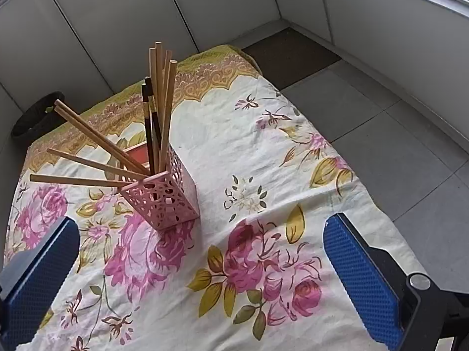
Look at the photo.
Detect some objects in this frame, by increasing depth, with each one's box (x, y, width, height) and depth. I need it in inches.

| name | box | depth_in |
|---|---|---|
| wooden chopstick | [55, 100, 92, 75] | 15.1 |
| pink plastic basket | [120, 146, 79, 84] | 15.1 |

